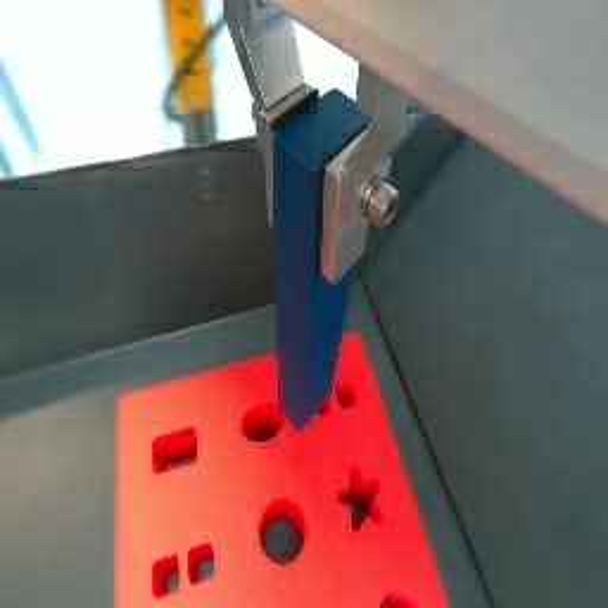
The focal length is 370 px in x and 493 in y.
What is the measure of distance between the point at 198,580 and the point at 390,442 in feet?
0.574

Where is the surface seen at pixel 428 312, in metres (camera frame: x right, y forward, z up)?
(0.141, 0.397, -0.007)

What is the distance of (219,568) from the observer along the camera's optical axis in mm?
269

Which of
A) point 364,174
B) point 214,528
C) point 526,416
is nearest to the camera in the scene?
point 364,174

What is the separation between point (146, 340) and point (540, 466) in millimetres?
389

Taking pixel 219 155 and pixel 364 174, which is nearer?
pixel 364 174

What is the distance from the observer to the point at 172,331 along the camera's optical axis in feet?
1.359

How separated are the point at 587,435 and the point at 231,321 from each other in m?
0.339

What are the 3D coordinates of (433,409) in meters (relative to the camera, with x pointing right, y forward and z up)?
(0.138, 0.375, -0.081)

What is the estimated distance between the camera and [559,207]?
0.328 meters

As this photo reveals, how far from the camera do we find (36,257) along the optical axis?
33.3cm

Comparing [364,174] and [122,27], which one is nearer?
[364,174]

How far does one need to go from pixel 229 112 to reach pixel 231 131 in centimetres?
1.6

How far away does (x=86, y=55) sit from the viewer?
1.137 ft

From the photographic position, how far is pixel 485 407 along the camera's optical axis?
0.341 metres

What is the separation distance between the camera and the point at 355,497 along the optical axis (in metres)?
0.321

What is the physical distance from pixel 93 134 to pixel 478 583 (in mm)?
491

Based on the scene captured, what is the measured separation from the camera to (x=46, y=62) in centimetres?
33.8

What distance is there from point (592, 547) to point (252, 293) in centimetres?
34.3

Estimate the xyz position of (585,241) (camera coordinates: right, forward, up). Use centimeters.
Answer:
(24.4, 31.0, 4.0)

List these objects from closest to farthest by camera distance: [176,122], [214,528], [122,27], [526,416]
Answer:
[214,528]
[526,416]
[122,27]
[176,122]

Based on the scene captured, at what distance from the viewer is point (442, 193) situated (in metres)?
0.409

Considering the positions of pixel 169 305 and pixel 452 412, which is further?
pixel 169 305
